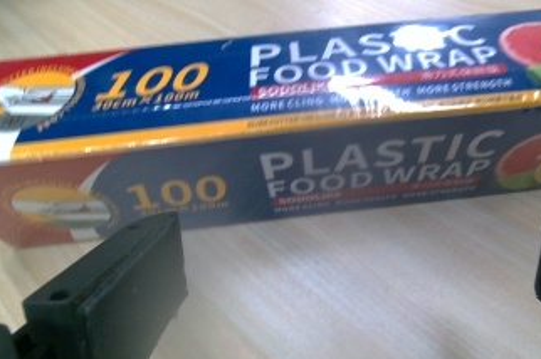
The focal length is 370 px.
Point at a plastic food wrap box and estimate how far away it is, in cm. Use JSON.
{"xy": [284, 124], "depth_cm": 11.3}
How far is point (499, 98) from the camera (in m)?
0.117
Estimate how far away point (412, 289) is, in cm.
13.9
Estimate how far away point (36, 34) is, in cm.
23.1
